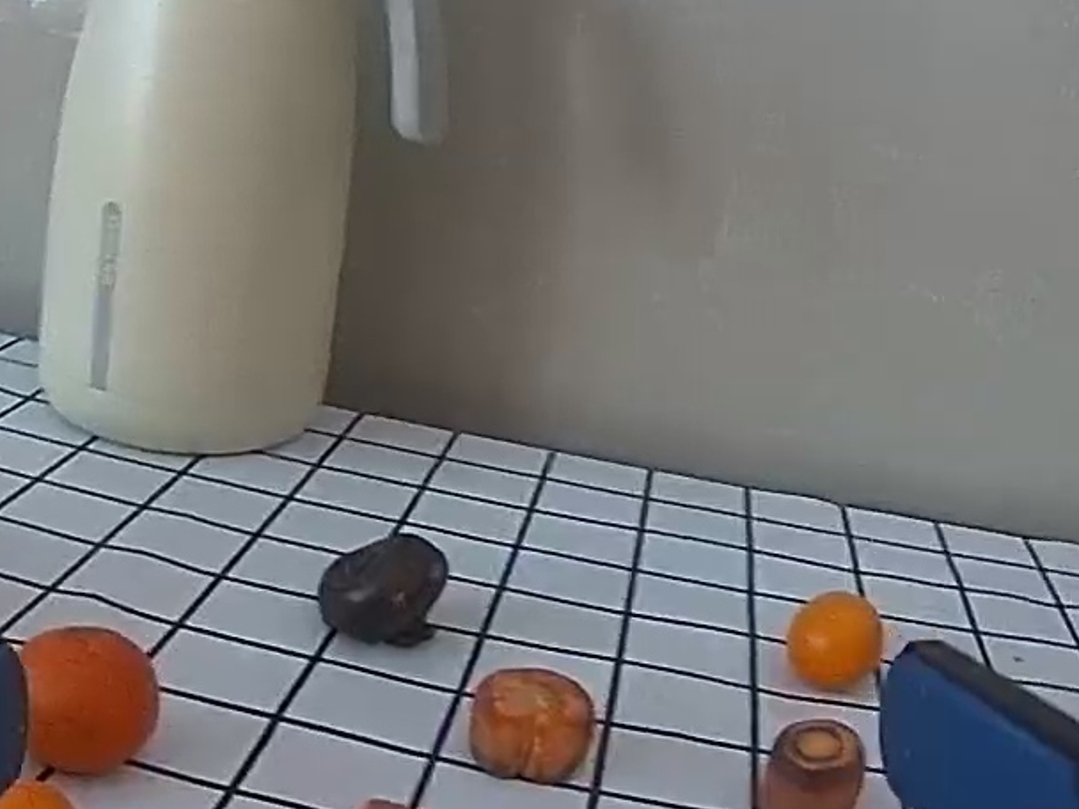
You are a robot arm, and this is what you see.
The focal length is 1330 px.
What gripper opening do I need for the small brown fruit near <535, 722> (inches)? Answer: It's about 1.3 inches across.
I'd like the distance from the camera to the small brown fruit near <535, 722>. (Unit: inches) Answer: That's 14.1 inches.
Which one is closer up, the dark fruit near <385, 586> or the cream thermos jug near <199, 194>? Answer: The dark fruit, by the look of it.
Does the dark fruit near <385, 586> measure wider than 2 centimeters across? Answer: Yes
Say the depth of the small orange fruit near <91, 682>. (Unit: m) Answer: Maybe 0.321 meters.
